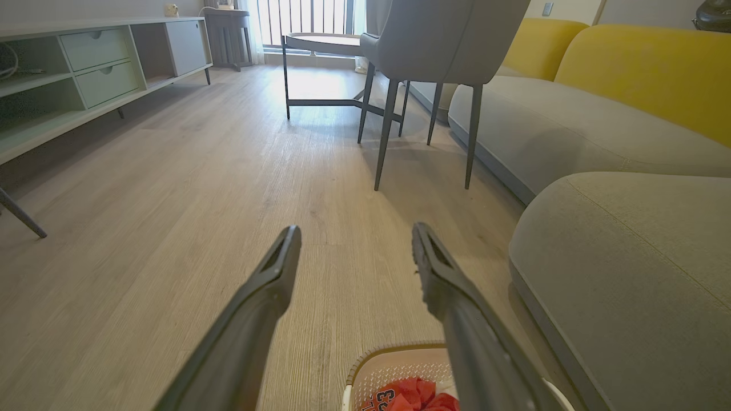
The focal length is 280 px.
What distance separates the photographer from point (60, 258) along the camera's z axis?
29.15 inches

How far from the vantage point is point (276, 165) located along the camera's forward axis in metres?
1.248

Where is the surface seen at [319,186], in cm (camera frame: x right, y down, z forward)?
(-17.7, -3.6, 112.1)

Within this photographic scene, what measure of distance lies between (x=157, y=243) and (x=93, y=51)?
106.2 centimetres

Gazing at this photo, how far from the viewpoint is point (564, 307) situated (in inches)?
19.58

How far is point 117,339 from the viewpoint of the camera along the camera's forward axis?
1.857ft

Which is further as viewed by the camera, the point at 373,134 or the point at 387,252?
the point at 373,134

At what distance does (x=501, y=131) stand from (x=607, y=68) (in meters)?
0.769

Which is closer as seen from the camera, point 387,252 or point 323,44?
point 387,252

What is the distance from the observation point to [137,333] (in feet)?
1.910

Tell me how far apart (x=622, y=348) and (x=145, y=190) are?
1.398 metres

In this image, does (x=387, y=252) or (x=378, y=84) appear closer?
(x=387, y=252)

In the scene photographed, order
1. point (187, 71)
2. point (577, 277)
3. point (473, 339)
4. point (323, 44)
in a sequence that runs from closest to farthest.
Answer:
point (473, 339), point (577, 277), point (323, 44), point (187, 71)

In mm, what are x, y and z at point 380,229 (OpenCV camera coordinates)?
(54, 111, 914)

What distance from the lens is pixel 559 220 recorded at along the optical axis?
0.529 m

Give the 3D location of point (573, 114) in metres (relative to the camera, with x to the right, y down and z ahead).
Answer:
(0.708, -0.272, 0.918)

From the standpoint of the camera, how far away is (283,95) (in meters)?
2.270

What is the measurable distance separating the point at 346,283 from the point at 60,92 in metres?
1.470

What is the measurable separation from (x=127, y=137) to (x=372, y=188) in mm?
1337

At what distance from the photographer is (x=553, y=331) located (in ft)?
1.732

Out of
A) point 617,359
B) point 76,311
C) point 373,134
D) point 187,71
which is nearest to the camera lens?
point 617,359

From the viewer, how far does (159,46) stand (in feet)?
5.734

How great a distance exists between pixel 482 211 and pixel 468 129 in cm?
60.6
